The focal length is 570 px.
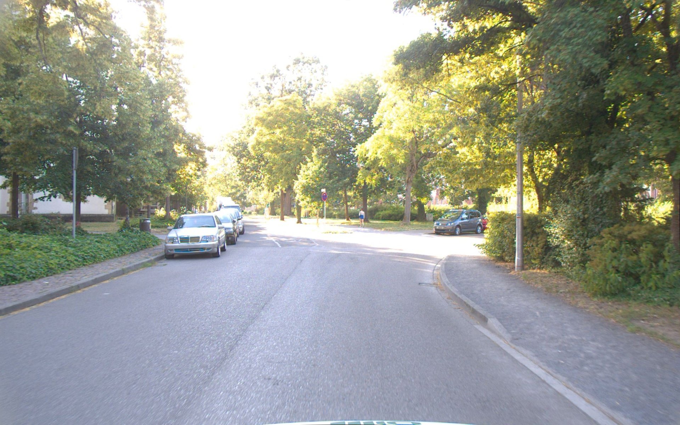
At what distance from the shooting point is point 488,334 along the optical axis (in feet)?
25.0

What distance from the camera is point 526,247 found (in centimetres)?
1418

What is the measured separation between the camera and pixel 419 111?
137ft

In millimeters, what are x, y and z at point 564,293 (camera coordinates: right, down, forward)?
(3845, 1408, 10051)

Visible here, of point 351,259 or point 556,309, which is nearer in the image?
point 556,309

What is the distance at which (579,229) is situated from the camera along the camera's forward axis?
11.4 meters

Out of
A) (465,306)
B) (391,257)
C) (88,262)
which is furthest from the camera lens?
(391,257)

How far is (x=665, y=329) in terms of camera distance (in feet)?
22.8

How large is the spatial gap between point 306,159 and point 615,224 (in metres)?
50.1

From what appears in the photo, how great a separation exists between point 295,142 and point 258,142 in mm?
5075

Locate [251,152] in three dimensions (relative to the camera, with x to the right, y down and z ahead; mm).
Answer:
(-10188, -5879, 62343)

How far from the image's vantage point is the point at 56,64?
15768 mm

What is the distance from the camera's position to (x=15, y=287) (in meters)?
11.0

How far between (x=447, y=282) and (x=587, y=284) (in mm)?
3710

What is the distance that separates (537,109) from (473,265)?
6761mm

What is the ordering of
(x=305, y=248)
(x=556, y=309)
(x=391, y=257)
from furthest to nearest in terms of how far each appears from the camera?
(x=305, y=248) → (x=391, y=257) → (x=556, y=309)

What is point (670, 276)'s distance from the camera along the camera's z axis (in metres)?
8.62

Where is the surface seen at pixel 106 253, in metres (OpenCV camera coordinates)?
(-6.93, 1.22, 16.58)

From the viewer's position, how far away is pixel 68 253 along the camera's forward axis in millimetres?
14312

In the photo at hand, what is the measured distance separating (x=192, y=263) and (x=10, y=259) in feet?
19.0

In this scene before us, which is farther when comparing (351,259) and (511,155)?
(351,259)

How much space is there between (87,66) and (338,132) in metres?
48.0

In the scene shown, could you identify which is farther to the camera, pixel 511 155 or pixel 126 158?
pixel 126 158
